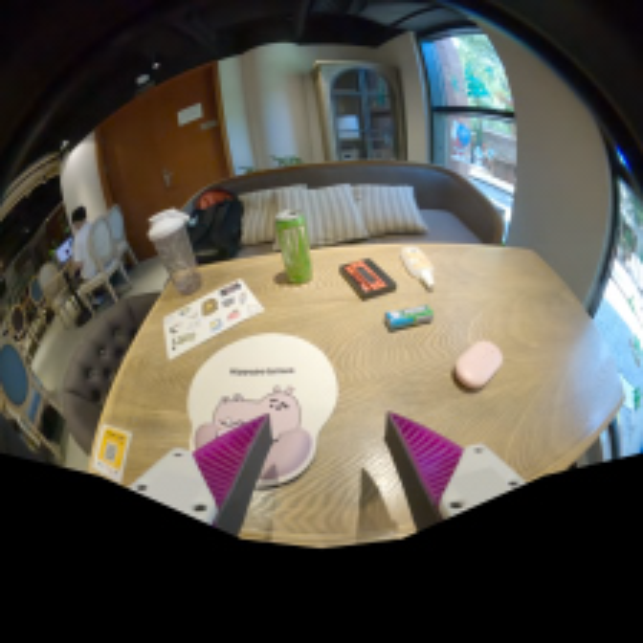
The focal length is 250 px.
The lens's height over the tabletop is 30.3 cm.
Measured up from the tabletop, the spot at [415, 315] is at 1.9 cm.
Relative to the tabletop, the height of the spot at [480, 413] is 0.0 cm.
